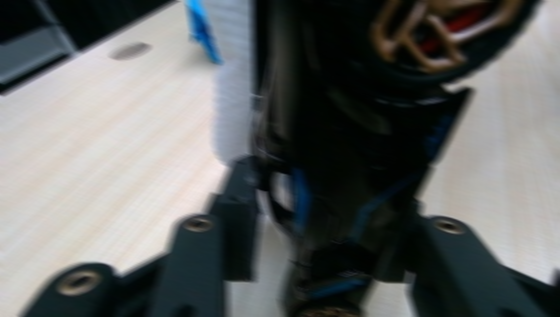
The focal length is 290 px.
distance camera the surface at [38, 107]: approx. 11.8 inches
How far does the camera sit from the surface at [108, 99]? approx. 11.4 inches
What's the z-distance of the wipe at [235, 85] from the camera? approx. 3.5 inches
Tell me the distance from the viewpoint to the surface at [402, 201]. approx. 2.4 inches
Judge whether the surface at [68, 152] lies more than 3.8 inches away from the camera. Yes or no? yes
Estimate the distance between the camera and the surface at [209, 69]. approx. 12.0 inches
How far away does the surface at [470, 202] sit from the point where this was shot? approx. 6.1 inches
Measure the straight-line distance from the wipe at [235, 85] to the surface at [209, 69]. approx. 9.4 inches
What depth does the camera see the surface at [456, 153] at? approx. 7.0 inches
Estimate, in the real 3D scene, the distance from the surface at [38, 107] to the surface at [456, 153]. approx. 15.2 inches
